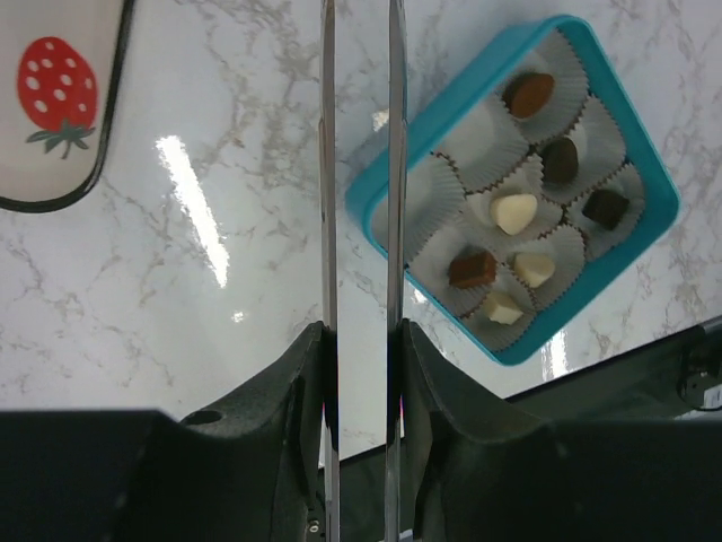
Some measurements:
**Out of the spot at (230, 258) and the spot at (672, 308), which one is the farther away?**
spot at (672, 308)

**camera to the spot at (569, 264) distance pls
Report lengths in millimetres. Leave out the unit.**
364

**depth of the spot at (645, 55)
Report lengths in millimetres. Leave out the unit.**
336

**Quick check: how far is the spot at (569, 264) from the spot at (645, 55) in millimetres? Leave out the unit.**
169

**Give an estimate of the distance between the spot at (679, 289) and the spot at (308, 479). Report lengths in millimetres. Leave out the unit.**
477

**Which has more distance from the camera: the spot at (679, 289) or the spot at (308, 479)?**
spot at (679, 289)

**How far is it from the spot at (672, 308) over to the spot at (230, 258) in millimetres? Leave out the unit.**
433

